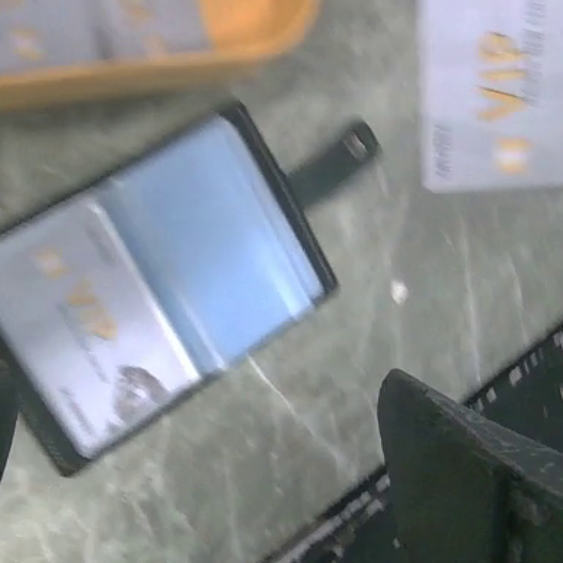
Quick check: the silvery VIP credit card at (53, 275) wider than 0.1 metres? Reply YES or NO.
NO
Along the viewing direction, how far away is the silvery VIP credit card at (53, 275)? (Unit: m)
The camera is separated from the silvery VIP credit card at (53, 275) by 0.257 metres.
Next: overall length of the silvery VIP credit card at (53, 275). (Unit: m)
The longest measurement of the silvery VIP credit card at (53, 275) is around 0.096 metres.
